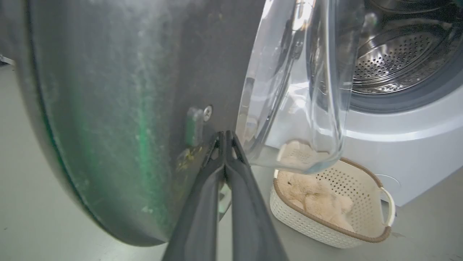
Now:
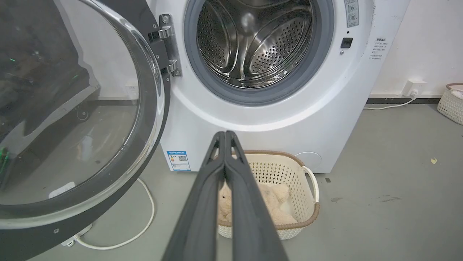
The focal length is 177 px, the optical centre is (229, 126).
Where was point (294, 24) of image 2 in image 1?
[420, 38]
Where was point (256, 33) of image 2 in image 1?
[372, 37]
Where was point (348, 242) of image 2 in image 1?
out of view
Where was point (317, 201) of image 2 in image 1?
[389, 225]
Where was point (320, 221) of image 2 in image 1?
[374, 247]
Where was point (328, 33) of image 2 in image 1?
out of view
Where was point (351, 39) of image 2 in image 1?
out of view
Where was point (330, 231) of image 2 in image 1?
out of view
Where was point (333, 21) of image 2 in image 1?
out of view
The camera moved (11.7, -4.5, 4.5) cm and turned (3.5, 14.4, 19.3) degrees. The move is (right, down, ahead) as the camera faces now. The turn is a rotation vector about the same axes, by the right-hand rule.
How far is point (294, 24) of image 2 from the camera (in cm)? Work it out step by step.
Same point in image 1: (420, 38)
Lens distortion: too large to triangulate
Depth by eye ≈ 66.6 cm
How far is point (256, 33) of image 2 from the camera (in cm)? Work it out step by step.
Same point in image 1: (372, 37)
Lens distortion: too large to triangulate
Depth by eye ≈ 71.4 cm
